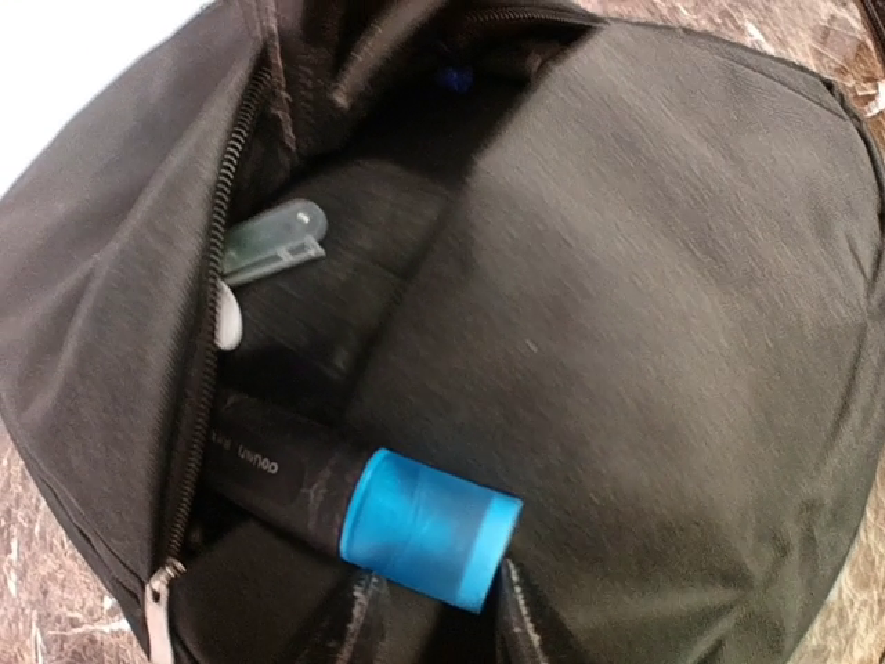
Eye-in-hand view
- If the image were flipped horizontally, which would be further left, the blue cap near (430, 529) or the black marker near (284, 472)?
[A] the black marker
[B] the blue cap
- [B]
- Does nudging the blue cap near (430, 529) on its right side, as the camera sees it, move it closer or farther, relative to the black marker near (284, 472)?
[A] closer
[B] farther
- [A]
